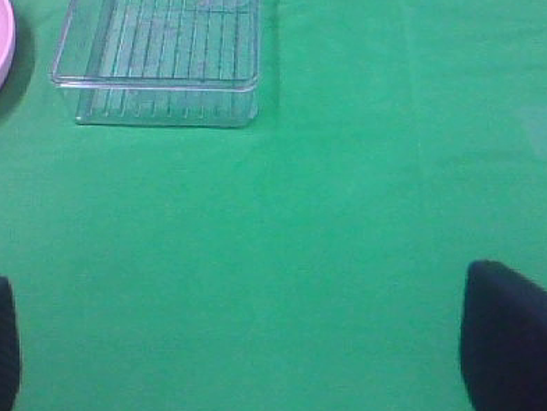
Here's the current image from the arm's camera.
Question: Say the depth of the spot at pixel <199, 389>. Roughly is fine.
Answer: Looks like 361 mm.

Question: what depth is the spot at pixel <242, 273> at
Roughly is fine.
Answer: Estimated at 399 mm.

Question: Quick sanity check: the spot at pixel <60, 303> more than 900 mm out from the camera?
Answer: no

